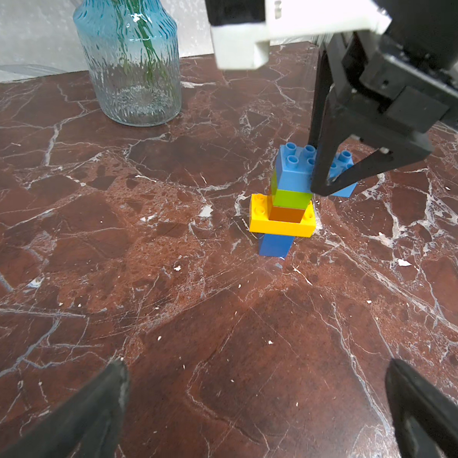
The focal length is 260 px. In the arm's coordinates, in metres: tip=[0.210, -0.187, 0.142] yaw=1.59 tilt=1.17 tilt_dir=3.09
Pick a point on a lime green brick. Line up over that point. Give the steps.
Lime green brick: pixel (289, 199)
Spot straight below the gripper: (229, 416)
Offset right in the picture ≈ 0.039 m
Offset up in the picture ≈ 0.142 m
Picture right, in the arm's axes = (cos(yaw), sin(yaw)) = (cos(1.59), sin(1.59)) = (-0.019, 1.000)
Picture up, in the arm's axes = (-sin(yaw), cos(yaw)) = (-1.000, -0.019)
Move = offset right × picture right + offset up × picture up = 0.039 × (-0.019, 1.000) + 0.142 × (-1.000, -0.019) = (-0.143, 0.036) m
Target = tip + move = (0.210, -0.187) + (-0.143, 0.036) = (0.067, -0.151) m
Length of the move = √((-0.143)² + 0.036²) = 0.147 m
Lined up before the move (within 0.02 m)? 0.147 ≥ 0.02, so no
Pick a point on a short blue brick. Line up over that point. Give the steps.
Short blue brick: pixel (274, 244)
Spot straight below the gripper: (229, 416)
Offset right in the picture ≈ 0.038 m
Offset up in the picture ≈ 0.141 m
Picture right, in the arm's axes = (cos(yaw), sin(yaw)) = (cos(1.59), sin(1.59)) = (-0.019, 1.000)
Picture up, in the arm's axes = (-sin(yaw), cos(yaw)) = (-1.000, -0.019)
Move = offset right × picture right + offset up × picture up = 0.038 × (-0.019, 1.000) + 0.141 × (-1.000, -0.019) = (-0.142, 0.035) m
Target = tip + move = (0.210, -0.187) + (-0.142, 0.035) = (0.068, -0.152) m
Length of the move = √((-0.142)² + 0.035²) = 0.146 m
Lined up before the move (within 0.02 m)? 0.146 ≥ 0.02, so no
